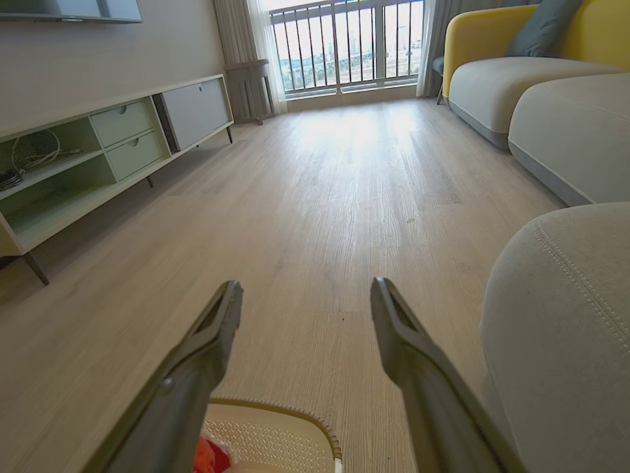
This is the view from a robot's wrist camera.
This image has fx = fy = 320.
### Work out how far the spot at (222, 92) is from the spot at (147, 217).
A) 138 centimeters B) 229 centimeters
A) 138 centimeters

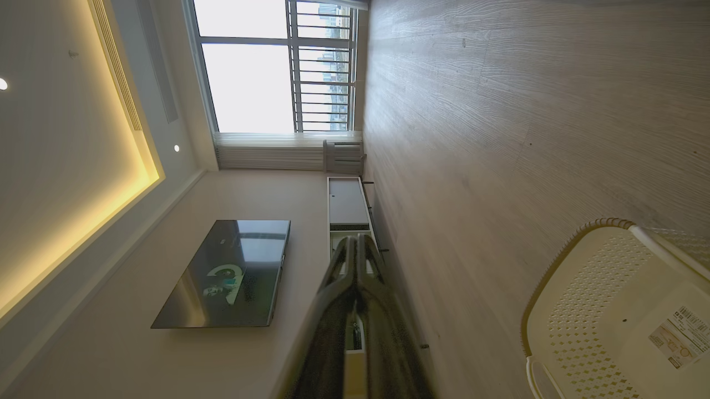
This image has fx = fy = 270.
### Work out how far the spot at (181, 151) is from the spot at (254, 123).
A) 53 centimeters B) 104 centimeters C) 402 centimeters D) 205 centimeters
B) 104 centimeters

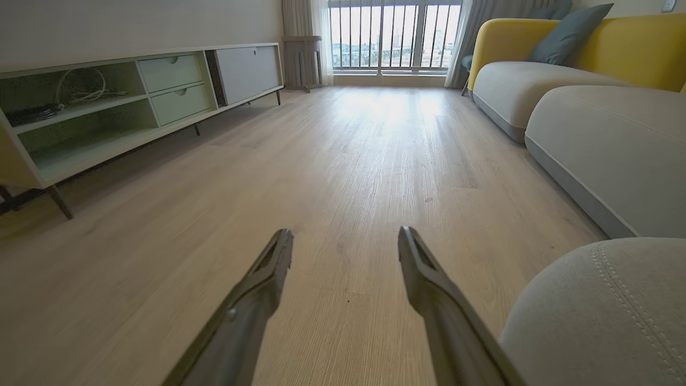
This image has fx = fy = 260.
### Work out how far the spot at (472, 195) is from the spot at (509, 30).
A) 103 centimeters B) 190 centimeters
B) 190 centimeters

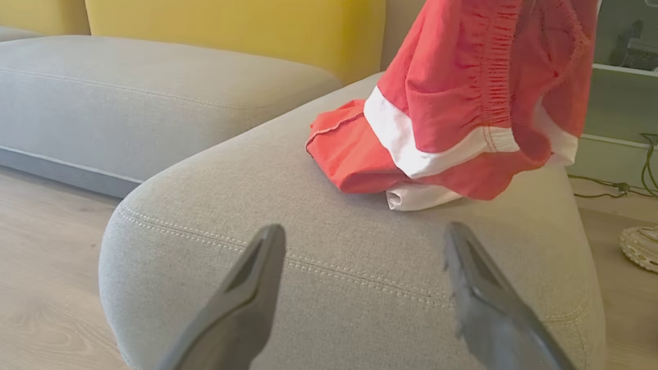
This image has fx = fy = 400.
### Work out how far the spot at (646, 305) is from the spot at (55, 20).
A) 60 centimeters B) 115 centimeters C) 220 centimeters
C) 220 centimeters

